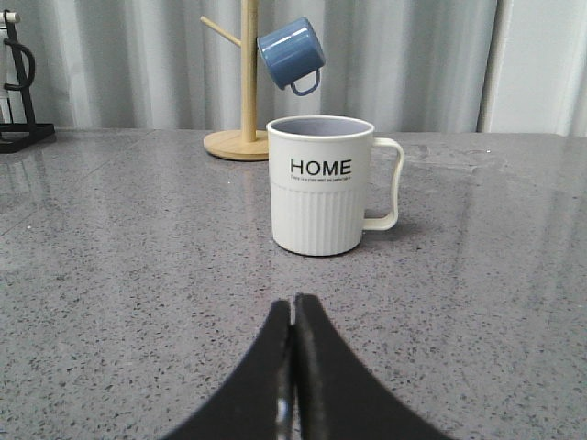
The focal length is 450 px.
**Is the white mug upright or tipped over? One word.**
Upright

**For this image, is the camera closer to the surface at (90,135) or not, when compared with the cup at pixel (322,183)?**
no

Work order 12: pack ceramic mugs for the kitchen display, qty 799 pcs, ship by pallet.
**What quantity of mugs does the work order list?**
799 pcs

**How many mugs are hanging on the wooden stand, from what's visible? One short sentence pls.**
One mug is visible on the stand.

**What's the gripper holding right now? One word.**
Nothing

